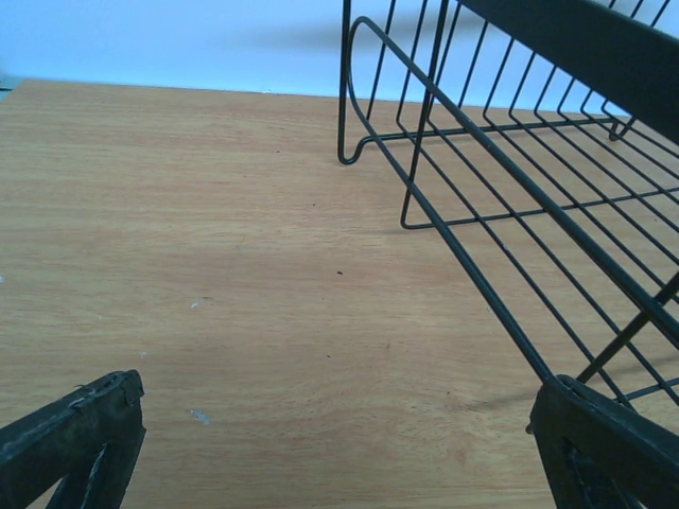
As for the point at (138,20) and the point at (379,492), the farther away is the point at (138,20).
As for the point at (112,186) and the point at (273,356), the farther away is the point at (112,186).
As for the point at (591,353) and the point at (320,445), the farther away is the point at (591,353).
